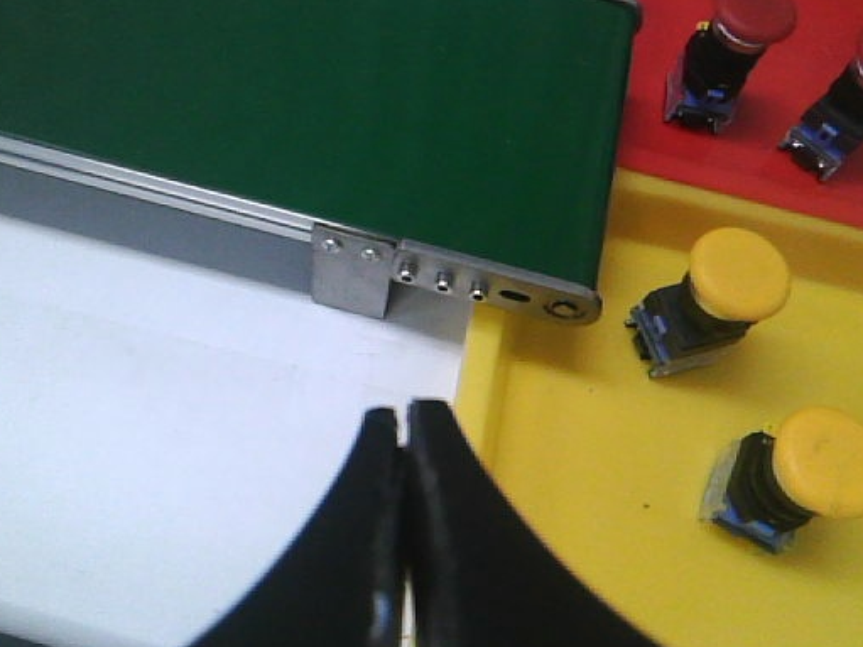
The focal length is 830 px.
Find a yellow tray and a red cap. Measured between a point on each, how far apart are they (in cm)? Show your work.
Yellow tray: at (603, 451), depth ≈ 34.6 cm
Red cap: at (754, 9), depth ≈ 37.1 cm
Offset in the image plane ≈ 20.3 cm
Depth offset = 37.1 - 34.6 = 2.5 cm
Distance = √(offset in the image plane² + depth offset²) = √(20.3² + 2.5²) = 20.5 cm
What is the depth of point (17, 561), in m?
0.309
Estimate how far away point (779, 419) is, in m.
0.360
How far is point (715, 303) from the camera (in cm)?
30.4
